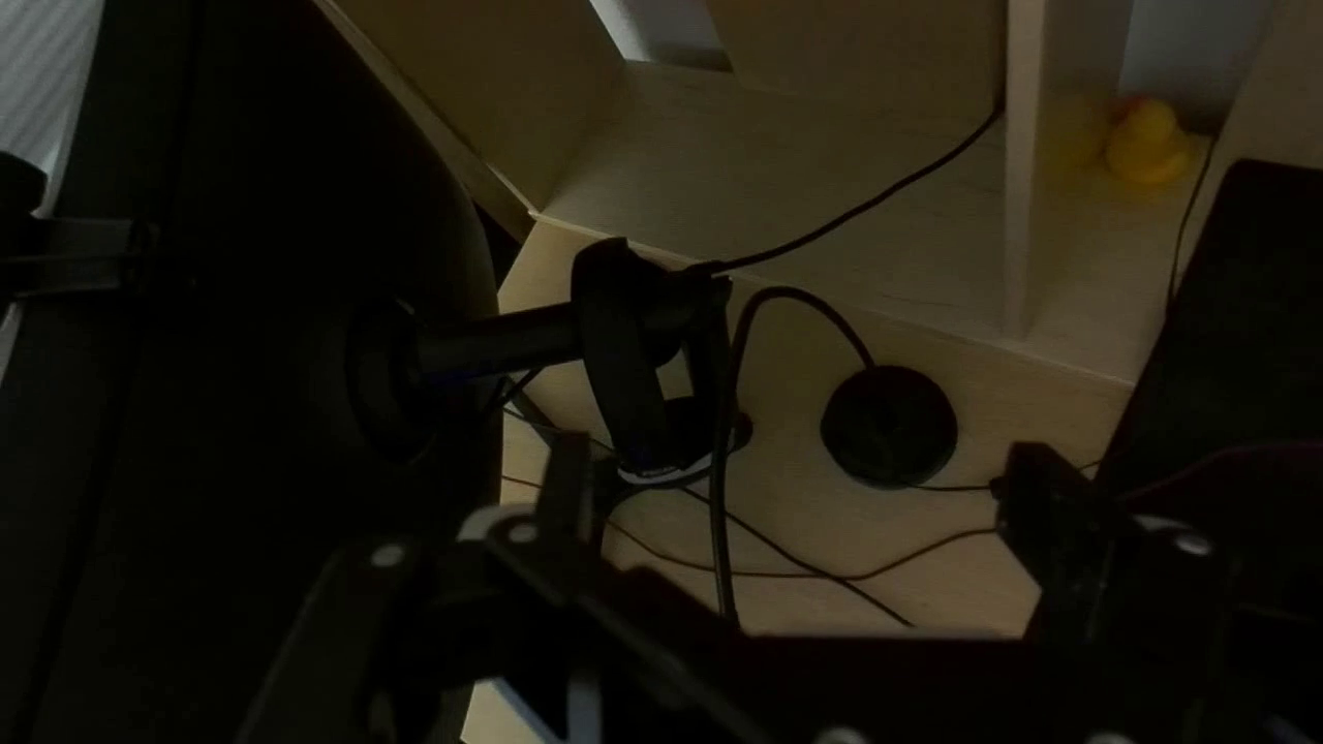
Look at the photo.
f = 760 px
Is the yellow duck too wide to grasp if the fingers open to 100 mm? no
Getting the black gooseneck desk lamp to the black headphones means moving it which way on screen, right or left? left
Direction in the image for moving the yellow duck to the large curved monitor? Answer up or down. down
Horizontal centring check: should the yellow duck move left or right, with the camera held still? left
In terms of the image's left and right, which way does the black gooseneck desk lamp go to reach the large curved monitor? left
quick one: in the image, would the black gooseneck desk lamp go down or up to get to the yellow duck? up
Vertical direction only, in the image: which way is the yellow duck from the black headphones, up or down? up
